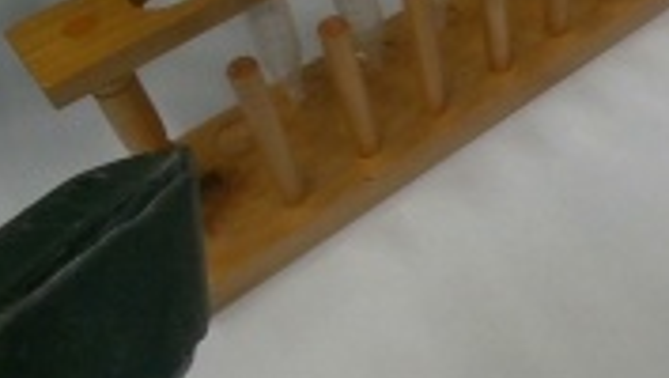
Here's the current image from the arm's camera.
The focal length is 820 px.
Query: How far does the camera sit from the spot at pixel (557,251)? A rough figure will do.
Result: 27 cm
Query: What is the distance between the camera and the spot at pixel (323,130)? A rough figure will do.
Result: 31 cm
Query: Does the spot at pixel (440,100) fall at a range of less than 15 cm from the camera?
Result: No
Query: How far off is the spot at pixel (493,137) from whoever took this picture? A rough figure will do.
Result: 30 cm
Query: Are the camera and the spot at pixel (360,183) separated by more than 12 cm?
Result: Yes
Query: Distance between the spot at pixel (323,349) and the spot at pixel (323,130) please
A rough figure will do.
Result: 8 cm
